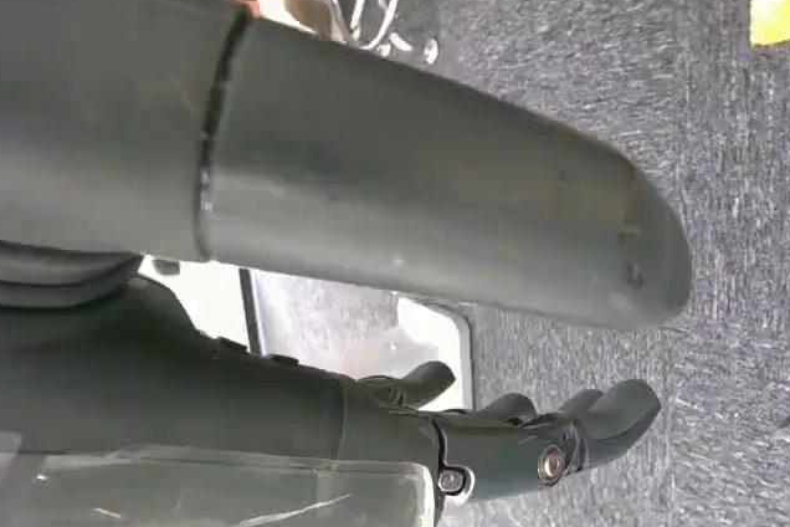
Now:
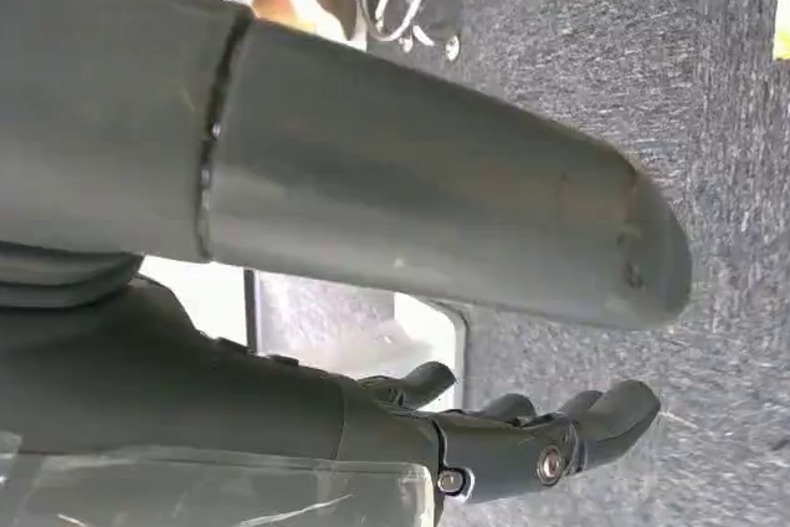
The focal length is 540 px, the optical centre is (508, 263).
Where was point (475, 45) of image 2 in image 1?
[453, 47]
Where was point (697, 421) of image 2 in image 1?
[704, 405]
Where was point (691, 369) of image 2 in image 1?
[694, 355]
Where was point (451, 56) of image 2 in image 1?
[430, 60]
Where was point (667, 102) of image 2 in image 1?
[650, 94]
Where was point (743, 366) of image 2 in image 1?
[745, 348]
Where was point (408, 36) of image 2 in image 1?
[385, 43]
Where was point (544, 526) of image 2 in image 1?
[564, 516]
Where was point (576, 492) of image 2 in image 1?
[593, 481]
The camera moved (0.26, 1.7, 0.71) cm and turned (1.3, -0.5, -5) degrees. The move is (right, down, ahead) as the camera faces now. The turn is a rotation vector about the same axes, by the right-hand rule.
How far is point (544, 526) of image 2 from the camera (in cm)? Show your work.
Same point in image 1: (564, 516)
Lens distortion: small
With the camera's turn undone = (564, 516) rotated by (-1.3, 0.5, 5) degrees = (546, 535)
Parallax in y = 535 − 526 = 9 px, too small to triangulate
Estimated depth ≈ 81.6 cm
